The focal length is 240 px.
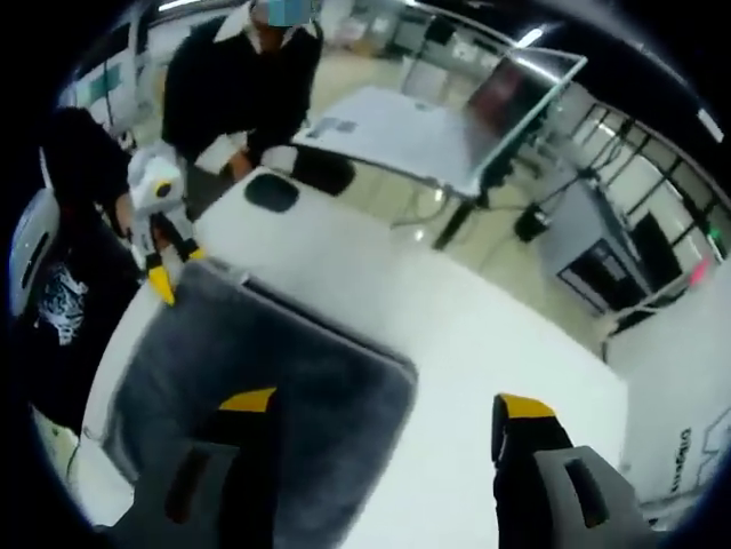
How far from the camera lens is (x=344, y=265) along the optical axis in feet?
1.085

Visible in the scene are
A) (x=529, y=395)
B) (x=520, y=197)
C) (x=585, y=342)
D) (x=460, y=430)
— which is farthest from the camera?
(x=520, y=197)

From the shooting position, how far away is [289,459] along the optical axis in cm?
19.3

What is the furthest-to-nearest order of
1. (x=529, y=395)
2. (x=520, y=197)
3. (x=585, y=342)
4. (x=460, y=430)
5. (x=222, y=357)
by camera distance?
(x=520, y=197) → (x=585, y=342) → (x=529, y=395) → (x=460, y=430) → (x=222, y=357)

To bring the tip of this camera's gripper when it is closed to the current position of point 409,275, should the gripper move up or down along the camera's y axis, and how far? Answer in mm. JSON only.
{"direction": "up", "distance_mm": 72}

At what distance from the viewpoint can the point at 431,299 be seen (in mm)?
346

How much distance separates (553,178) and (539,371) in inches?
90.86

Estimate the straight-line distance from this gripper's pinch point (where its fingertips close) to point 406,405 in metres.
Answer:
0.153

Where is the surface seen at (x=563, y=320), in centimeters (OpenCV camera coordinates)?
(152.9, 29.1, 159.7)

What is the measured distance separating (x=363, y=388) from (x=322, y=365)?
0.174ft

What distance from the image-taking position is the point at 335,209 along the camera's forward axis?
37.6 centimetres

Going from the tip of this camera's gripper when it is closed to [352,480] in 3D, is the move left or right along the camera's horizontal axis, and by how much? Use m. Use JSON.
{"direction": "left", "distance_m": 0.043}

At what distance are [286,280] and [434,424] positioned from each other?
26.2 centimetres

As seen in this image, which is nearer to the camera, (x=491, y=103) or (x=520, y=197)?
(x=491, y=103)

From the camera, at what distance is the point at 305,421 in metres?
0.219

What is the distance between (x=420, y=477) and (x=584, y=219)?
1.968 metres

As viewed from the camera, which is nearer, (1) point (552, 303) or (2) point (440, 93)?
(1) point (552, 303)

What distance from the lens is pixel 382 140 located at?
0.301 m

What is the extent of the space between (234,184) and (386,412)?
0.433 meters

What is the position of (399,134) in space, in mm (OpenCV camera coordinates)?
(27, -235, 321)

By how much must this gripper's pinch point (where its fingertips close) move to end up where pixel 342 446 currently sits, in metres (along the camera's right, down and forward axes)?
(-0.054, 0.117, 0.089)

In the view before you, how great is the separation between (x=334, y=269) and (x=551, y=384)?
42.7cm

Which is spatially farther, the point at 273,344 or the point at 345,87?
the point at 345,87

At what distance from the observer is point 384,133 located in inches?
12.31

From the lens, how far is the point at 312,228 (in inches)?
13.65

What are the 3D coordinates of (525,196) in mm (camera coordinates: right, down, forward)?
(1585, -989, 2183)

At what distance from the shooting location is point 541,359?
0.356 m
